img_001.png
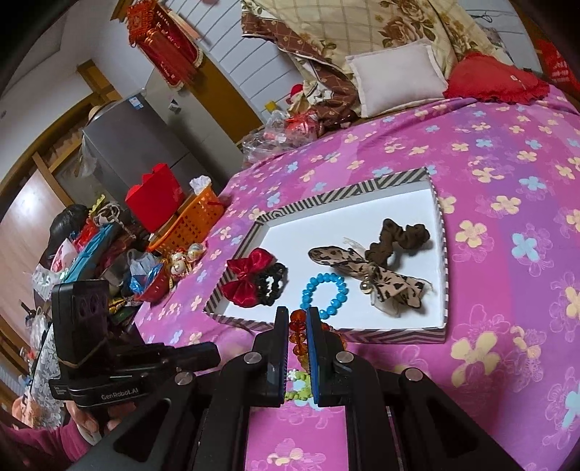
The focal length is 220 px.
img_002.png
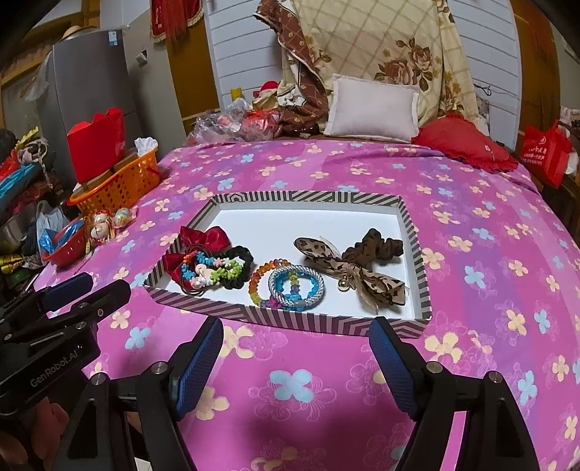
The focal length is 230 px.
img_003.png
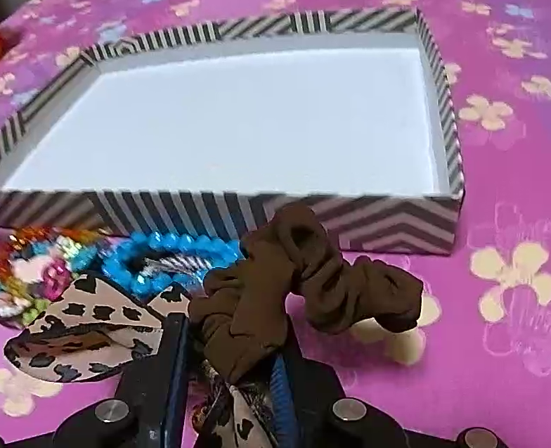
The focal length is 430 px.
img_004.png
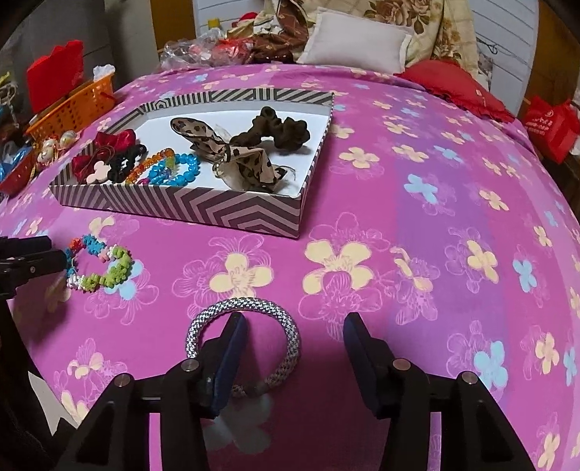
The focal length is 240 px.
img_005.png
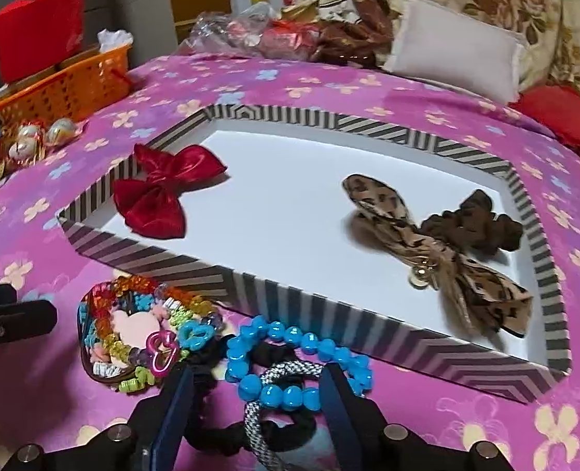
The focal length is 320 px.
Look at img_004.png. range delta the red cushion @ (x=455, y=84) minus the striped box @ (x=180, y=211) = 31.6 cm.
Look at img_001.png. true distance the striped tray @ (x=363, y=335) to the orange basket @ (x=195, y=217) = 68.7 cm.
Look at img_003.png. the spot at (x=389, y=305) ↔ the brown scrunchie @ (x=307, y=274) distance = 2.3 cm.
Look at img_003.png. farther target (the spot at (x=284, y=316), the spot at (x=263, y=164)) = The spot at (x=263, y=164).
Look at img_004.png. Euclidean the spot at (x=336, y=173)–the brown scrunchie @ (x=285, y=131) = 6.1 cm.
